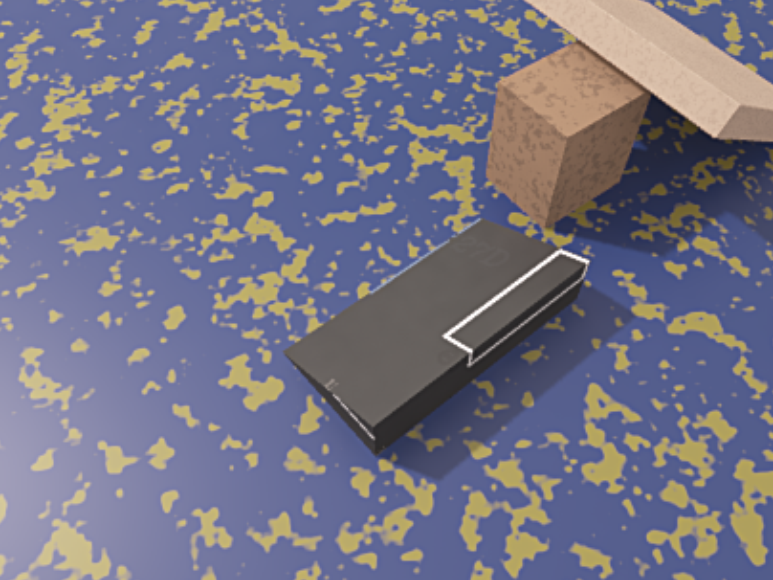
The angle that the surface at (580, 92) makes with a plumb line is 90°.
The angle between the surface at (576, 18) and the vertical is 30°.
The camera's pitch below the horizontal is 54°.
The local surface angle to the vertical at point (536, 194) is 0°.
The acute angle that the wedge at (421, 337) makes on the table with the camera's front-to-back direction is 52°.
